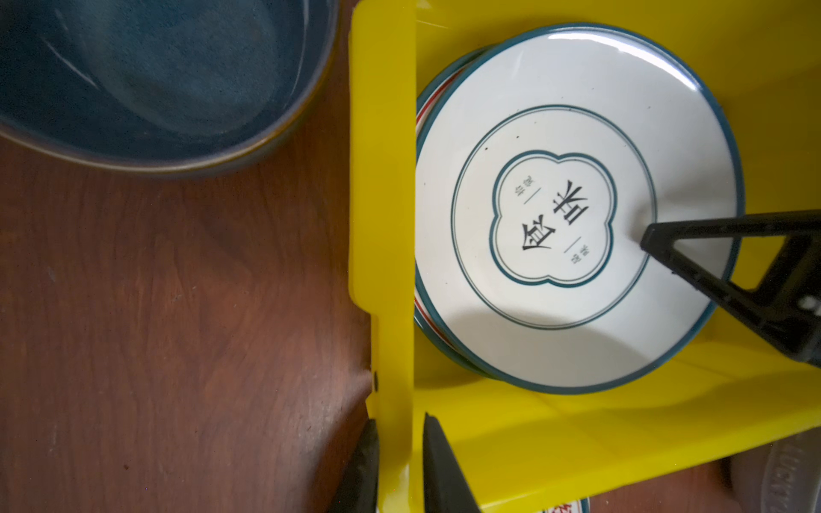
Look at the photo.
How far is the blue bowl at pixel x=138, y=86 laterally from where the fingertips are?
My estimate is 13.1 cm to the left.
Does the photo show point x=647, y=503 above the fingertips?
No.
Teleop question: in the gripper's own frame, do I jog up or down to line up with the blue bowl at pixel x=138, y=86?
Move up.
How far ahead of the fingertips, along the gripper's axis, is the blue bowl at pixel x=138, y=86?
The blue bowl at pixel x=138, y=86 is 10.7 cm ahead.
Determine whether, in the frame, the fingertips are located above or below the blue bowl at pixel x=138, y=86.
The fingertips appear below the blue bowl at pixel x=138, y=86 in the frame.
